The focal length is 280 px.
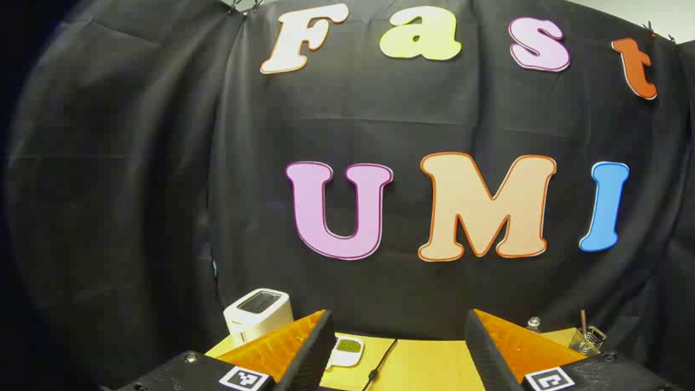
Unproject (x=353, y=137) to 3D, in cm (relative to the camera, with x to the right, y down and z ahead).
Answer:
(1.3, -16.7, 67.4)

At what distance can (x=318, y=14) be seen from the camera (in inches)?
27.77

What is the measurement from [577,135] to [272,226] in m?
0.897

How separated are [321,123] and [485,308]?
28.77 inches

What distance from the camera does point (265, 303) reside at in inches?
27.70

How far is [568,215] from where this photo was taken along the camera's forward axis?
0.507 meters

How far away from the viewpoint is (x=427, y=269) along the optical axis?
2.126ft

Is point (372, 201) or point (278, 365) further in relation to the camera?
point (372, 201)

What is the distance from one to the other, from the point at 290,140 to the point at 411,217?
41.1 cm

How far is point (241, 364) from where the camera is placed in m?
0.085

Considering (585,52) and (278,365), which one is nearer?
(278,365)

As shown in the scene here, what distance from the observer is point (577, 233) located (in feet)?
1.649

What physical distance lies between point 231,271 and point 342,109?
0.702 meters

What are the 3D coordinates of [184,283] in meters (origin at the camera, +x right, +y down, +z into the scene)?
(-0.595, 0.341, 0.786)

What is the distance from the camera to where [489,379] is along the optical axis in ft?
0.258

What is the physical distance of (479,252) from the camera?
1.914ft

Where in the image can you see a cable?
[374, 373]
